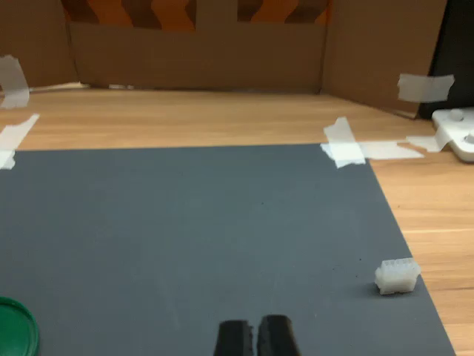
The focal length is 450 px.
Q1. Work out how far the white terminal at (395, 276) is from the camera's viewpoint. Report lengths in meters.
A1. 0.317

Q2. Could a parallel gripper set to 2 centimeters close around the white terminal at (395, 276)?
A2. no

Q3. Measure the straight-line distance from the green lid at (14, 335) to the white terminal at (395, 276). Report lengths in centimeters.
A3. 26.0

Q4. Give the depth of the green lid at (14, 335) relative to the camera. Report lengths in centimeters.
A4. 29.8

